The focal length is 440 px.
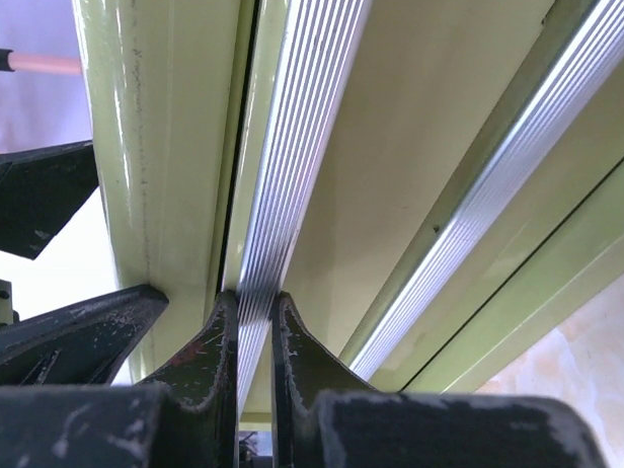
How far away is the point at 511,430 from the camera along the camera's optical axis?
33 millimetres

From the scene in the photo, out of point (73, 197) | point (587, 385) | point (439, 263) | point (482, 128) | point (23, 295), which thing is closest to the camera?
point (482, 128)

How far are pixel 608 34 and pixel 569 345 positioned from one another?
13.3cm

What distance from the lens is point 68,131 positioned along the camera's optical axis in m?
0.61

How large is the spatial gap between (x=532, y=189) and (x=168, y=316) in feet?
0.43

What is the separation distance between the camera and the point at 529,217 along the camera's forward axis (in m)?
0.16

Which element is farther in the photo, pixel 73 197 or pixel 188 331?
pixel 73 197

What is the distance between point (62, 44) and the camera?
0.50 metres

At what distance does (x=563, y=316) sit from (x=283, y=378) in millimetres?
150

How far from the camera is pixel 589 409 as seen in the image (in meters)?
0.17

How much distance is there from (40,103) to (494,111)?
645 millimetres

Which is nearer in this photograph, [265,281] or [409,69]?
[409,69]

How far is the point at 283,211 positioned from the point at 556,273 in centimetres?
11.5

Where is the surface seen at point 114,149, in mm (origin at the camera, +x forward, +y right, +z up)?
(103, -48, 21)

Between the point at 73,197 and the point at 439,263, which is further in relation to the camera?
the point at 73,197

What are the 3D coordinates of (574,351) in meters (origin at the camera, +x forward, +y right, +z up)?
(0.183, 0.104, -0.047)

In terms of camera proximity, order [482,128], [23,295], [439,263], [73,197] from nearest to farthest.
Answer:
[482,128], [439,263], [73,197], [23,295]

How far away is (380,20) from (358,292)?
0.321 feet

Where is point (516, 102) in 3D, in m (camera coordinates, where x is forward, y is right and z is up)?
(0.105, 0.047, 0.030)

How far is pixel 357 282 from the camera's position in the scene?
0.16 meters

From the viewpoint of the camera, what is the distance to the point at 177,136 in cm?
10.1

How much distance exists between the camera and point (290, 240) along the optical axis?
0.387ft

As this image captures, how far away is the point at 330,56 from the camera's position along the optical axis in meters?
0.09
